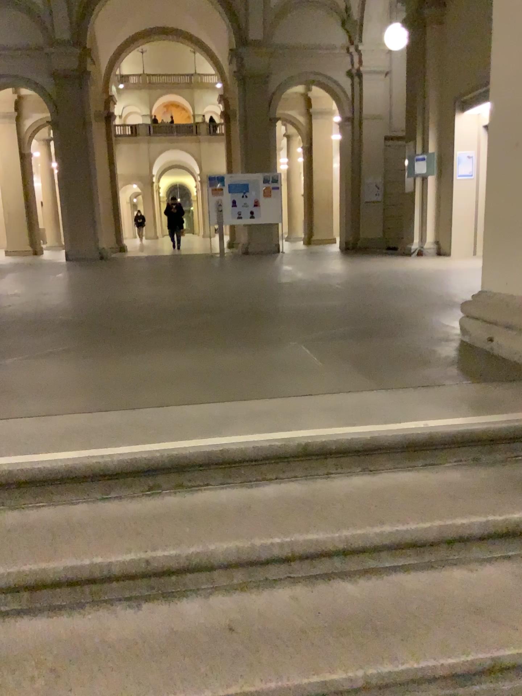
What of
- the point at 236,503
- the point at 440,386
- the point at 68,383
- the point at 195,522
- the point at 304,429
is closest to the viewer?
the point at 195,522

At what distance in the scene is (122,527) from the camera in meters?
1.56

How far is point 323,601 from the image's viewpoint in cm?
147

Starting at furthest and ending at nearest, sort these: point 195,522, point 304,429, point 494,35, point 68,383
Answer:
point 494,35, point 68,383, point 304,429, point 195,522

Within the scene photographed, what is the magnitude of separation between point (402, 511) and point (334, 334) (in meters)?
1.89

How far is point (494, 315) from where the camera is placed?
279cm

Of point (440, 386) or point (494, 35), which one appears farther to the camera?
point (494, 35)

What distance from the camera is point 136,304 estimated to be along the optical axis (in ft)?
15.7

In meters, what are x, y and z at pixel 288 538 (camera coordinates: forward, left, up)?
(1.51, -0.07, -0.52)

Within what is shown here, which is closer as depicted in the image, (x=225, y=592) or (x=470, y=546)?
(x=225, y=592)

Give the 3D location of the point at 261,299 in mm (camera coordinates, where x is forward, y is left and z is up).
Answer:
(4902, -10, 351)

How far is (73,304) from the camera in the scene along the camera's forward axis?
4.82 m

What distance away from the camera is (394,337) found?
3299mm

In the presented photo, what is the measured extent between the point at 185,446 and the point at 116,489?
245mm

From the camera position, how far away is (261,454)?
1834mm

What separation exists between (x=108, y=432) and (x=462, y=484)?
3.71 feet

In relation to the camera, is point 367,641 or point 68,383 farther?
point 68,383

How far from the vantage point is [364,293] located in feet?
16.2

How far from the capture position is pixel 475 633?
1.35 meters

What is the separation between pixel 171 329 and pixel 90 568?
2409 mm

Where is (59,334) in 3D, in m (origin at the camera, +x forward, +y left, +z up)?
(3.69, 1.28, 0.04)

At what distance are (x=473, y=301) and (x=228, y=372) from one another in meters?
1.38

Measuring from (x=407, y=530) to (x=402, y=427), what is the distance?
0.39m
